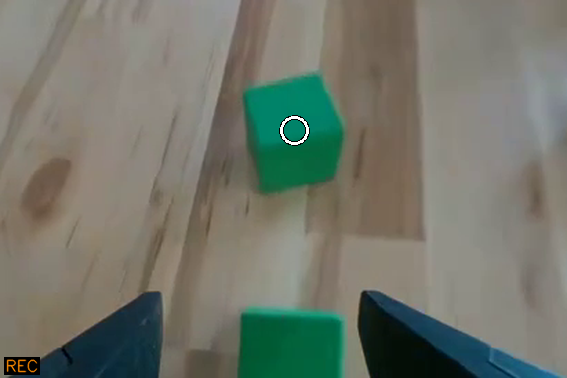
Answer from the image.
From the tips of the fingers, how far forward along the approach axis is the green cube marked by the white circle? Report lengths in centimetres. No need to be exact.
6
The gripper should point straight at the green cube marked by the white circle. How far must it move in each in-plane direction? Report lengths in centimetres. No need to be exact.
right by 1 / up by 3
